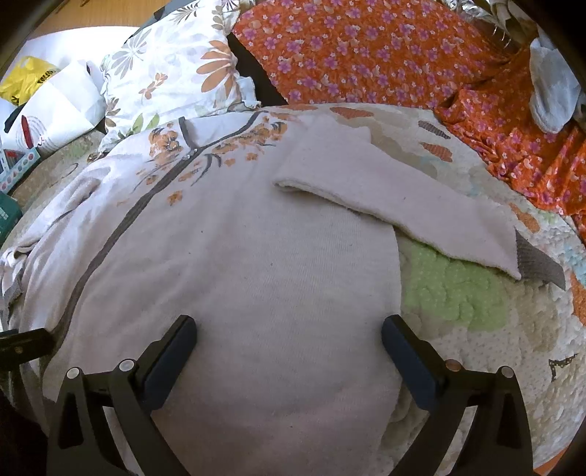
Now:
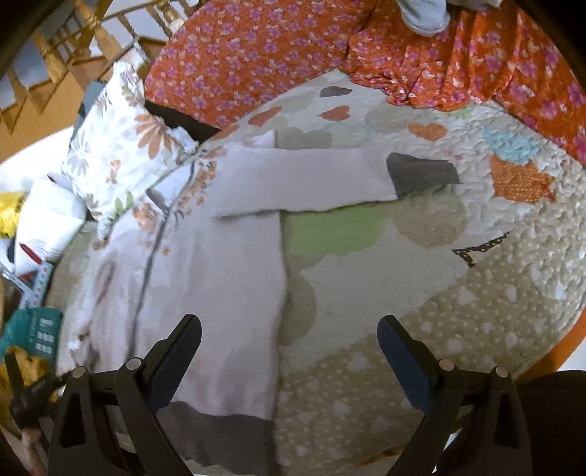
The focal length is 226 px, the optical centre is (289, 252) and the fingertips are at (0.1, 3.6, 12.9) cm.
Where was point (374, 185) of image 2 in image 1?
[495, 251]
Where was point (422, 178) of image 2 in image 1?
[544, 269]
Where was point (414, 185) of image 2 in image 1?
[534, 272]
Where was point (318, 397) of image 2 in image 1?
out of view
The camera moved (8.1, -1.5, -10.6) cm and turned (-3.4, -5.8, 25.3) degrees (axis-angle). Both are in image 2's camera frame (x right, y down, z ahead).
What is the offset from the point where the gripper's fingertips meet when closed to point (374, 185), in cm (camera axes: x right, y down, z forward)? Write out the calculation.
Same point in image 1: (495, 251)
Lens distortion: too large to triangulate
Estimated depth ≈ 22.0 cm
Right of the camera ≈ 9.0 cm
Down from the camera ≈ -7.1 cm
Offset = (right, down, depth) - fingertips = (9.0, -7.1, 22.0) - (0.1, 3.6, 12.9) = (8.9, -10.7, 9.1) cm
Is that point where the fingertips would close? no
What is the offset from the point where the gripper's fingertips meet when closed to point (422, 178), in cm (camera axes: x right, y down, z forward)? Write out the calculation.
Same point in image 1: (544, 269)
Lens distortion: too large to triangulate
Estimated depth ≈ 18.4 cm
Right of the camera ≈ 13.0 cm
Down from the camera ≈ -7.2 cm
Offset = (right, down, depth) - fingertips = (13.0, -7.2, 18.4) - (0.1, 3.6, 12.9) = (12.9, -10.8, 5.5) cm
Is that point where the fingertips would close? no
